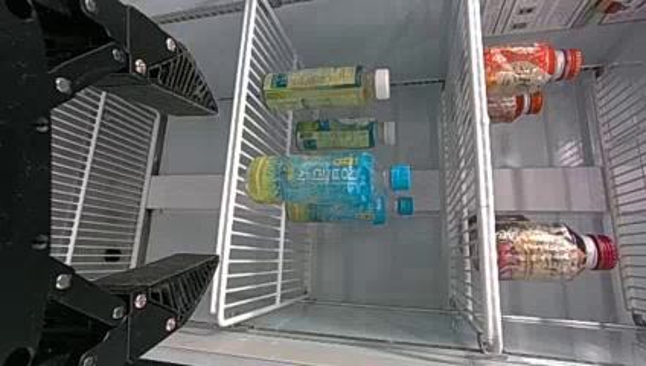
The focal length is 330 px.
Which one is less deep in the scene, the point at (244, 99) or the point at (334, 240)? In this photo, of the point at (244, 99) and the point at (334, 240), the one closer to the camera is the point at (244, 99).
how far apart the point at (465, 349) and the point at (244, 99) From the point at (465, 349) to the point at (244, 99) it is 37.8 centimeters.
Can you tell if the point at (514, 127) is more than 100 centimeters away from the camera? No.
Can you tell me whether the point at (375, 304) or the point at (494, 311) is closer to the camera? Comparing the point at (375, 304) with the point at (494, 311), the nearer to the camera is the point at (494, 311).
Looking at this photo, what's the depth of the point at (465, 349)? The range from the camera to the point at (465, 349) is 33.5 centimeters.
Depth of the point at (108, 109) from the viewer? Along the camera's viewing axis, the point at (108, 109) is 74.7 centimeters out.
